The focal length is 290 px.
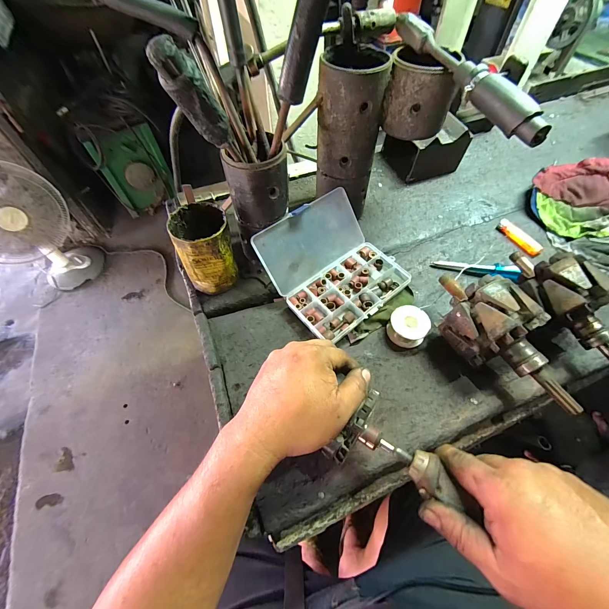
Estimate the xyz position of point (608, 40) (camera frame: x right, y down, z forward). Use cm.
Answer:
(118.9, -103.3, 111.8)

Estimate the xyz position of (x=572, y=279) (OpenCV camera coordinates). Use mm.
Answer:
(320, -30, 341)

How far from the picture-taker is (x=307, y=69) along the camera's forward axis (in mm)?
283

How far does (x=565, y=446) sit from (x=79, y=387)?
2047mm

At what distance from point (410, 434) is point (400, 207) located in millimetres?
405

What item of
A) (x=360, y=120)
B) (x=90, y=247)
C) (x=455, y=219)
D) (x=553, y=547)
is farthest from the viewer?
(x=90, y=247)

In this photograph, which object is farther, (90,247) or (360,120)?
(90,247)

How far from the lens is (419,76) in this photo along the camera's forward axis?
0.339 meters

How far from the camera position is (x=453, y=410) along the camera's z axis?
361 mm

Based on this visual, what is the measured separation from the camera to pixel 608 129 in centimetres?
69.8

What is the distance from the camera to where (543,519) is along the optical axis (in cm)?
19.5

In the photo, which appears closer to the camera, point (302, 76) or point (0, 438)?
point (302, 76)

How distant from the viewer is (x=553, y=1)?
690mm

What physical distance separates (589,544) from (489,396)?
0.194 m

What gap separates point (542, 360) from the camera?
12.85 inches

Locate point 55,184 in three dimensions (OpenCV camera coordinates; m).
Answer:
(-1.220, -0.588, 1.404)

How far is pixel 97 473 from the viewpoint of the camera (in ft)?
3.448

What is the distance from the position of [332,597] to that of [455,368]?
39.6 centimetres

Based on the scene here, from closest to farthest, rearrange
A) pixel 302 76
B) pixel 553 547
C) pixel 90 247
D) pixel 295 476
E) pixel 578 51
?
pixel 553 547, pixel 302 76, pixel 295 476, pixel 578 51, pixel 90 247

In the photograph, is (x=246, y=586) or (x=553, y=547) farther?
(x=246, y=586)

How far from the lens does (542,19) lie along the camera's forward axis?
0.709m

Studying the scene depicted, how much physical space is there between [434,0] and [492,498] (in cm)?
123.0

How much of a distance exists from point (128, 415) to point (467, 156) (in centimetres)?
145.4
